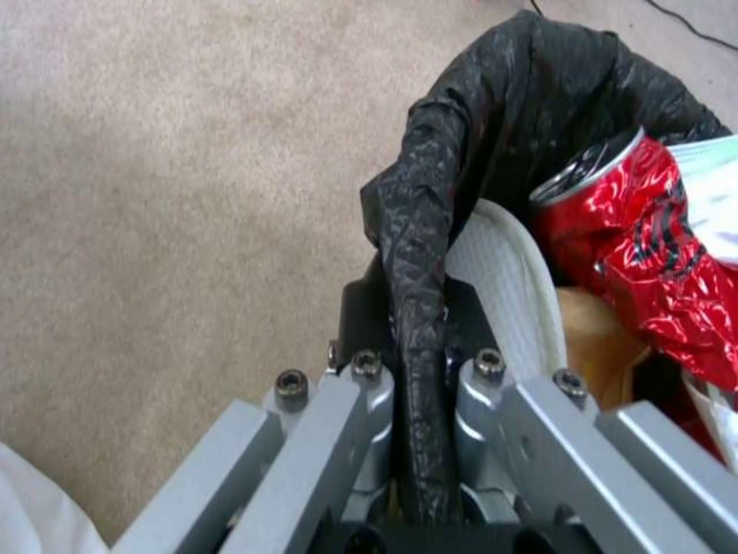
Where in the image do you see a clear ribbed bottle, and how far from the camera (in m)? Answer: This photo doesn't show any clear ribbed bottle.
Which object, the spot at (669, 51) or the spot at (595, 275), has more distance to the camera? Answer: the spot at (669, 51)
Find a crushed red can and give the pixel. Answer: (653, 261)
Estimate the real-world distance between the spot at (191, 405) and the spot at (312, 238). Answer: 0.240 m
